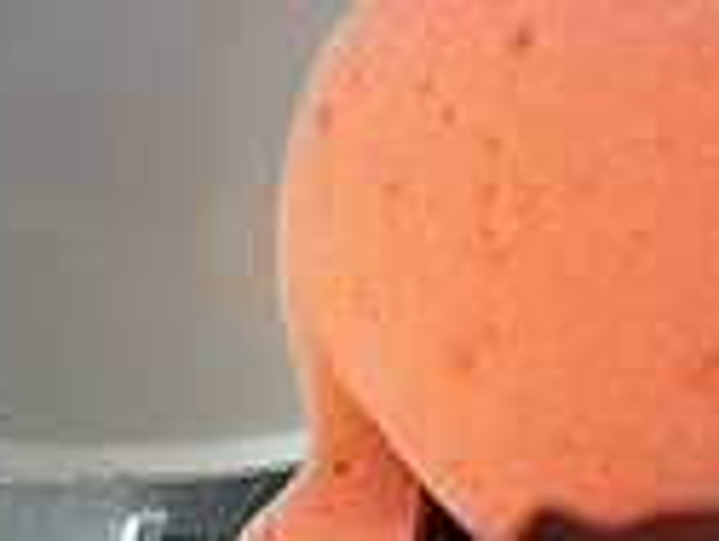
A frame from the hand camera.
Guess how far pixel x=71, y=423 is from the lens. Give it in centimetres.
25.8
Guess how far pixel x=135, y=382 is from the lens. Give it in centimetres.
26.6
Guess how far pixel x=20, y=469 is from the lens. Give it in centimetres.
24.5
Guess how far pixel x=117, y=394 is from the lens. Give it in centimetres.
26.5
Guess how far pixel x=267, y=434 is from the lens. Give it in centimetres.
30.2
Guess how far pixel x=66, y=463 is from the lens. Give it in centimetres.
25.6
How much distance separates the camera from pixel x=186, y=302 (centimetres)?
25.6
